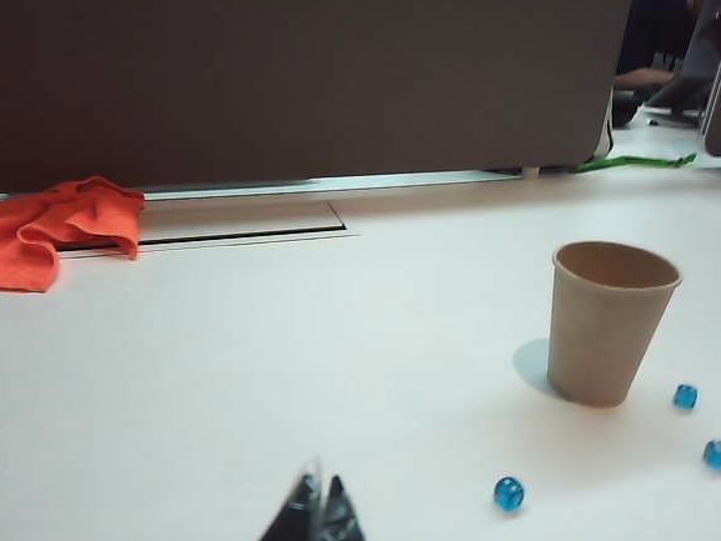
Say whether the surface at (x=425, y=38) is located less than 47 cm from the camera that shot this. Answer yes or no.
No
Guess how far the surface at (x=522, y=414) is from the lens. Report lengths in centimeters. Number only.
36.0
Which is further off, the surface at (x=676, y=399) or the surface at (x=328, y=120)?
surface at (x=328, y=120)
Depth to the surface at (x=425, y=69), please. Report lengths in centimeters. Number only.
69.4
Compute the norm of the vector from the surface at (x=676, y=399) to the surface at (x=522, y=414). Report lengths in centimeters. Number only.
10.4
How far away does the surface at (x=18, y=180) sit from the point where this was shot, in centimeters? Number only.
63.2
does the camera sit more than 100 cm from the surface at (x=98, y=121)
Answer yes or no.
No
